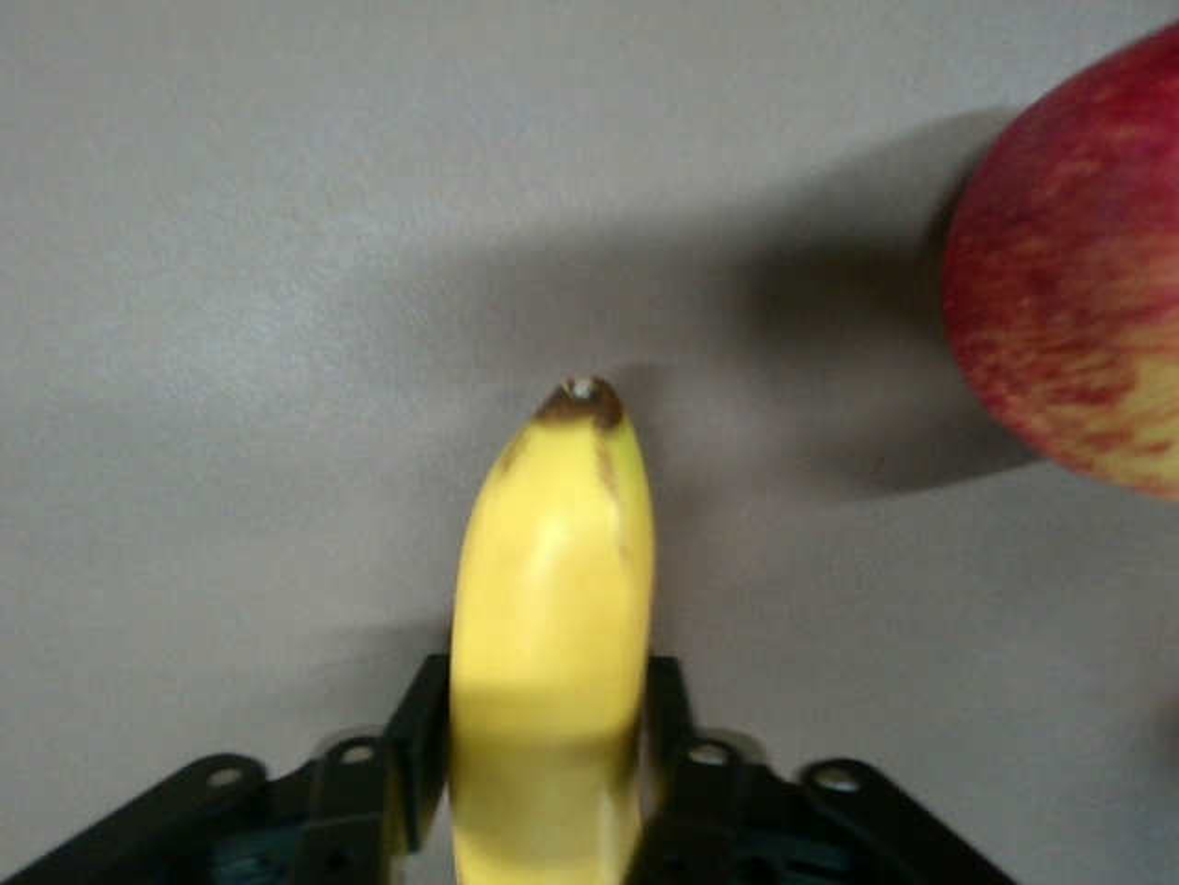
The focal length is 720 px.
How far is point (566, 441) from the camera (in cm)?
13.2
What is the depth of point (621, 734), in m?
0.140
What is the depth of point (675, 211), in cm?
14.4
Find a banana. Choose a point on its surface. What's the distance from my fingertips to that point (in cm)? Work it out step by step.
Where the fingertips would meet: at (550, 720), depth ≈ 16.4 cm
Banana: at (559, 544), depth ≈ 13.0 cm
Ahead = object depth − fingertip depth = 13.0 − 16.4 = -3.4 cm
Right of the fingertips ≈ 0.4 cm
Down from the fingertips ≈ -4.5 cm
Total distance = √(ahead² + right² + down²) = √((-3.4)² + 0.4² + (-4.5)²) = 5.7 cm
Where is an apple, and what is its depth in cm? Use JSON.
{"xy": [1062, 240], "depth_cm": 9.3}
